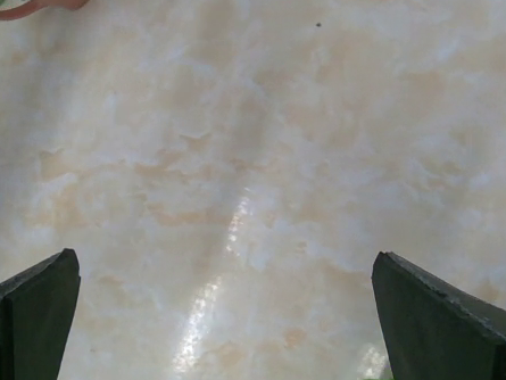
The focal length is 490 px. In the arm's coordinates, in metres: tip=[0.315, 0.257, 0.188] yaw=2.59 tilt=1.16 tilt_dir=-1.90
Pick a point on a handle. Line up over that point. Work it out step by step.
Handle: pixel (23, 10)
Spot straight below the gripper: (359, 289)
Offset right in the image: about -0.278 m
Offset up in the image: about 0.249 m
Image right, in the arm's axes = (cos(yaw), sin(yaw)) = (cos(2.59), sin(2.59)) = (-0.852, 0.524)
Image up, in the arm's axes = (-sin(yaw), cos(yaw)) = (-0.524, -0.852)
Move = offset right * image right + offset up * image up = -0.278 * (-0.852, 0.524) + 0.249 * (-0.524, -0.852) = (0.106, -0.358) m
Target = tip + move = (0.315, 0.257) + (0.106, -0.358) = (0.421, -0.101) m
Length of the move = sqrt(0.106^2 + (-0.358)^2) = 0.373 m
Already lined up (within 0.02 m)? 0.373 >= 0.02, so no
